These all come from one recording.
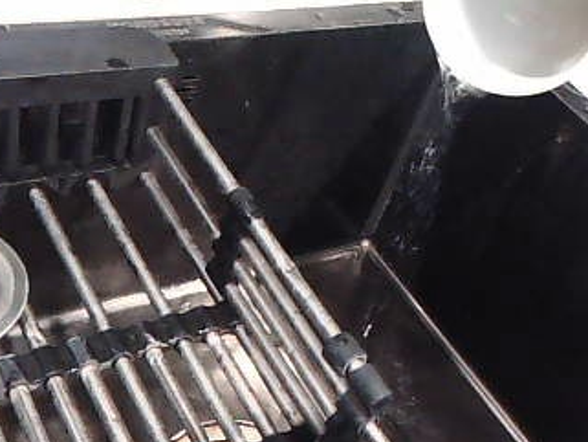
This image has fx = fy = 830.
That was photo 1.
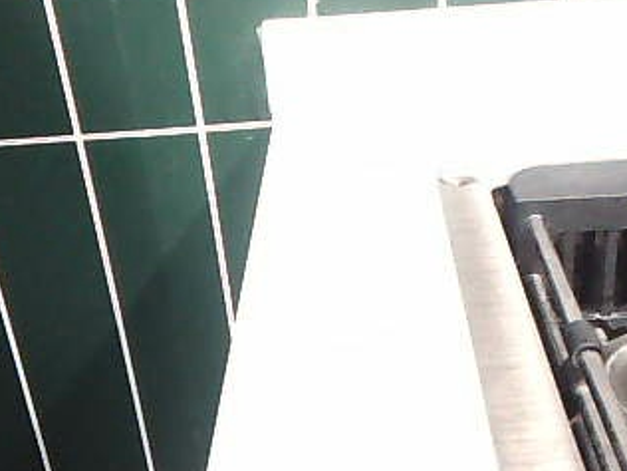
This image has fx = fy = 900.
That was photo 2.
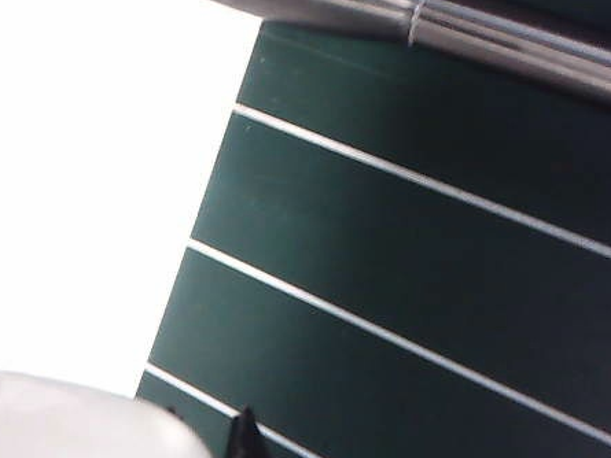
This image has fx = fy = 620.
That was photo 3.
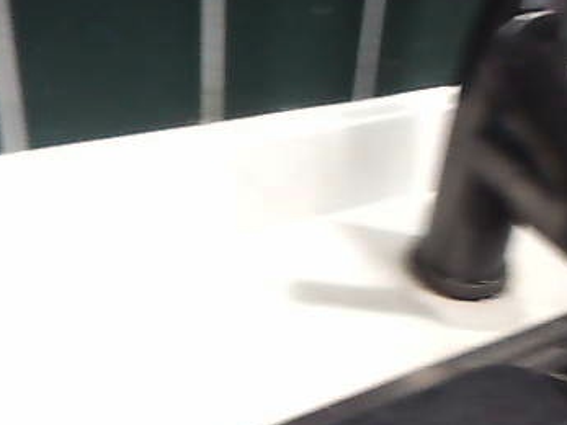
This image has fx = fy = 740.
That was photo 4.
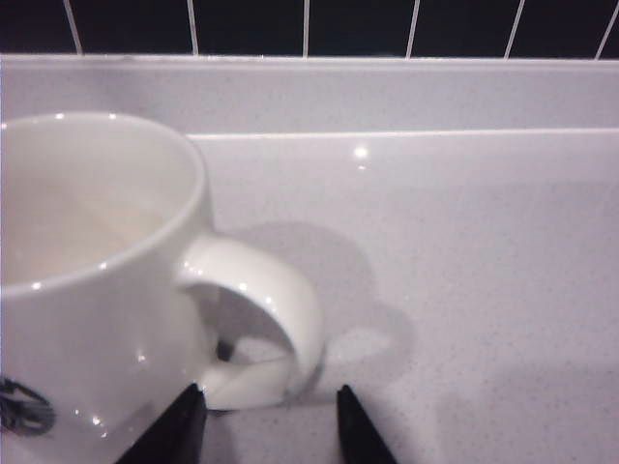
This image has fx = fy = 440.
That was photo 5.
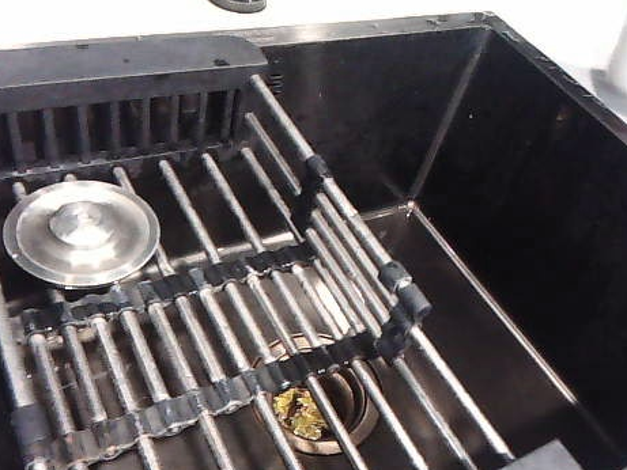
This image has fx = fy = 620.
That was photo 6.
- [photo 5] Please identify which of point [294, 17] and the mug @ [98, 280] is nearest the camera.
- The mug @ [98, 280].
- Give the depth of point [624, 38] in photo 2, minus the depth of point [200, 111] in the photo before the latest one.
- 0.201 meters.
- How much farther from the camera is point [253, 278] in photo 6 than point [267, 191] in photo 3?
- 0.077 meters.
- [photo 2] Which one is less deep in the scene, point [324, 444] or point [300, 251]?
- Point [324, 444].
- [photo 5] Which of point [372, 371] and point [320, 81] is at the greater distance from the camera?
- Point [320, 81].
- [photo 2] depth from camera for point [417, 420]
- 0.283 meters.
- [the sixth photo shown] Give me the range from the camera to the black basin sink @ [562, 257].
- 0.531 meters.
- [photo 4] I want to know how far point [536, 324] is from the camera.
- 0.301 meters.
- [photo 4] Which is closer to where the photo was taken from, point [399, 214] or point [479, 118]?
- Point [479, 118].
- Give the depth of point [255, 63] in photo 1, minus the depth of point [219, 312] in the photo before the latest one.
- 0.293 meters.
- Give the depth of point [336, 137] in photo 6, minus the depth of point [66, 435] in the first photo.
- 0.200 meters.
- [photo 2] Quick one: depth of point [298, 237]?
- 0.406 meters.
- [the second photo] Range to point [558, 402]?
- 0.284 meters.
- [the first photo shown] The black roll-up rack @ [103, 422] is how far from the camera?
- 0.356 meters.
